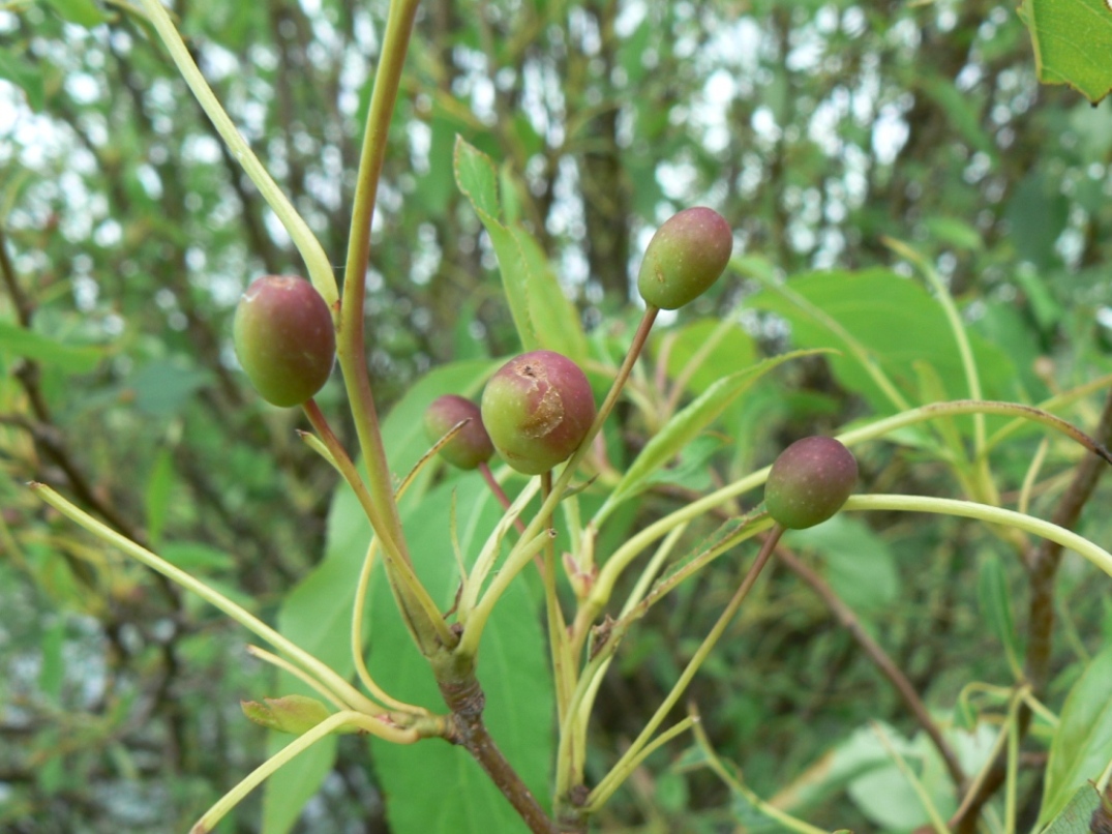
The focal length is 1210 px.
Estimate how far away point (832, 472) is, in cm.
11.8
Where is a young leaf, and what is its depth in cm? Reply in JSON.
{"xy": [520, 264], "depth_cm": 13.2}
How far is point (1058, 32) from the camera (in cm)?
12.6
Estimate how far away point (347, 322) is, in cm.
11.1
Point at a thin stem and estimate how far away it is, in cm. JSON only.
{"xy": [566, 473], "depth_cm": 11.6}
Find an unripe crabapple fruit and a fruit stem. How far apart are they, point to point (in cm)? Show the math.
Unripe crabapple fruit: at (283, 339), depth ≈ 10.6 cm
Fruit stem: at (208, 596), depth ≈ 12.1 cm
Offset in the image plane ≈ 2.7 cm
Depth offset = 12.1 - 10.6 = 1.5 cm
Distance = sqrt(offset in the image plane^2 + depth offset^2) = sqrt(2.7^2 + 1.5^2) = 3.1 cm
